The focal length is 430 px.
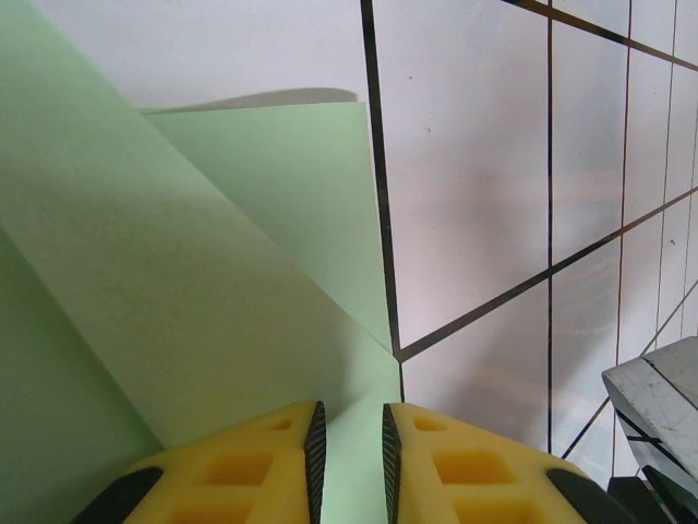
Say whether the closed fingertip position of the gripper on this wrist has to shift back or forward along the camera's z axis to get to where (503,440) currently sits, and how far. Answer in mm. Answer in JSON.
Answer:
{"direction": "back", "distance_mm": 21}

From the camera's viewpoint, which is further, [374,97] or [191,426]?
[374,97]

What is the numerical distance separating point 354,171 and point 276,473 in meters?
0.065

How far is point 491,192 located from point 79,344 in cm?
12.3

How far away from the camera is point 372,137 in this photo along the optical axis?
0.103 meters

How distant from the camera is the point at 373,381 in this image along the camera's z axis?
0.356 ft

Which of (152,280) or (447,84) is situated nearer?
(152,280)

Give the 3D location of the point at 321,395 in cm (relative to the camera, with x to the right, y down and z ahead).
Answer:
(-0.6, 2.9, 9.6)

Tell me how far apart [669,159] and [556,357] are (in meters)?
0.215

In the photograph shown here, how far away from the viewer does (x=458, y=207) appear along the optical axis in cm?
13.0

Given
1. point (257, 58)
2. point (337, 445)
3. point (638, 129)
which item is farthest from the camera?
point (638, 129)

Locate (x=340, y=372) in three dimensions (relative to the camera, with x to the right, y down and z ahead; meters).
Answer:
(-0.001, 0.025, 0.100)

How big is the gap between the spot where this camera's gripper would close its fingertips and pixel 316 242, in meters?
0.040

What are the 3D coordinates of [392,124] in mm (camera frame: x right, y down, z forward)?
(11, -35, 107)

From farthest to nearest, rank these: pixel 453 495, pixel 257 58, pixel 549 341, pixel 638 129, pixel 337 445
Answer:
pixel 638 129 → pixel 549 341 → pixel 337 445 → pixel 257 58 → pixel 453 495

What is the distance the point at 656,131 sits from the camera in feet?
0.908

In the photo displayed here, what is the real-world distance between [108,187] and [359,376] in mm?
68

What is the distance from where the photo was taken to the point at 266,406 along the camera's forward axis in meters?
0.086

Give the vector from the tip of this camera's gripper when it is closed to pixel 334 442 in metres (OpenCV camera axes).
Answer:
(-0.004, 0.007, 0.007)

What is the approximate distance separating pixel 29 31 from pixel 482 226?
122mm

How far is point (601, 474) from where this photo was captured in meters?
0.264

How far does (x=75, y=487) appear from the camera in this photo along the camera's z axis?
64mm

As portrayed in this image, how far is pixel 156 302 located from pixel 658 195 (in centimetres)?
34.0

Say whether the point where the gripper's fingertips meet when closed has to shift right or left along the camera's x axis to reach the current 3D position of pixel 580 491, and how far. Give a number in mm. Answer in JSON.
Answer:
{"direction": "right", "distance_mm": 30}

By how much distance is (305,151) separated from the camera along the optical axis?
0.090 metres

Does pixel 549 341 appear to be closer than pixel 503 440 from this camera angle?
No

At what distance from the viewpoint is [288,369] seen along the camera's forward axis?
0.089 m
